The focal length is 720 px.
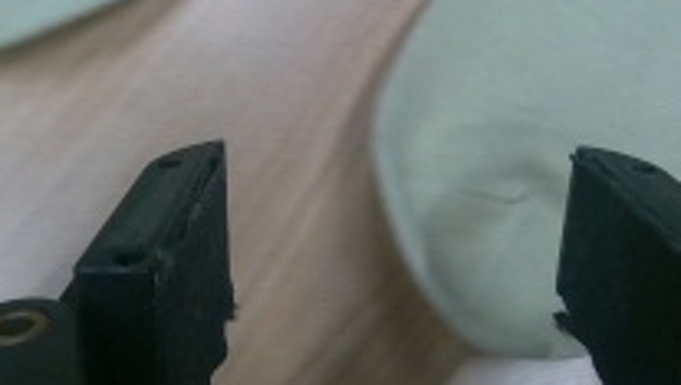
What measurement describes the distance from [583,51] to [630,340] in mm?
79

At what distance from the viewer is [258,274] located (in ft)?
0.430

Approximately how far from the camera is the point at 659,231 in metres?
0.078

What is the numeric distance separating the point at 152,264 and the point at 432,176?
0.246ft

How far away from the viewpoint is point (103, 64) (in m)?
0.139

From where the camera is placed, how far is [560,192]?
137 mm

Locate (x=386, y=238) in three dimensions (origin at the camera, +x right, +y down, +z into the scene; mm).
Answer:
(9, 9, 135)

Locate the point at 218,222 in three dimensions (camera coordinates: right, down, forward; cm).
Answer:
(-1.7, 0.4, 9.8)

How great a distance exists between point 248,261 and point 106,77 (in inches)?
1.81

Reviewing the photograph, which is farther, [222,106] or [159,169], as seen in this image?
[222,106]

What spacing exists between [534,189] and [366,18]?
0.048 metres

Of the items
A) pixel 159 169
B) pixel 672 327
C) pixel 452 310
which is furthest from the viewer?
pixel 452 310

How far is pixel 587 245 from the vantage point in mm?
95

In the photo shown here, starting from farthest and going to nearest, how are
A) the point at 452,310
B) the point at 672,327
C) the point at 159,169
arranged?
the point at 452,310
the point at 159,169
the point at 672,327

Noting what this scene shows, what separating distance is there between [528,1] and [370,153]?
0.047 meters

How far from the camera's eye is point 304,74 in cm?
14.2

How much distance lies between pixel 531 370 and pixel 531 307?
1.1 centimetres

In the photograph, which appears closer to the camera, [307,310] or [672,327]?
[672,327]

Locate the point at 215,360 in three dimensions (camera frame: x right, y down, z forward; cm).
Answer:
(-1.7, 2.2, 9.6)

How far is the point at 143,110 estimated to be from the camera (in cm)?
13.7

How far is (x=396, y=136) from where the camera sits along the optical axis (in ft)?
0.453

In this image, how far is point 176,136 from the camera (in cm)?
13.7

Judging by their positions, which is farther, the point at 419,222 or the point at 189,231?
the point at 419,222
